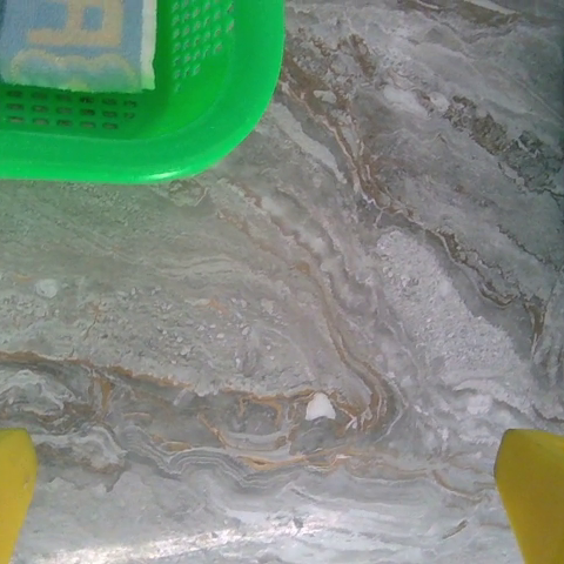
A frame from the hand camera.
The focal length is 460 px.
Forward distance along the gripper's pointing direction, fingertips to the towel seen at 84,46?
Something like 0.161 meters.
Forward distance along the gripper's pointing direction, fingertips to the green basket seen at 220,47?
Something like 0.158 meters.
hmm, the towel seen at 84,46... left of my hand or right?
From what I can see, left.
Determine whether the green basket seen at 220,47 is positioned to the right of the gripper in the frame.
No
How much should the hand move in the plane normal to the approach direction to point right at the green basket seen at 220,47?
You'd move 0.020 meters left and 0.078 meters up.
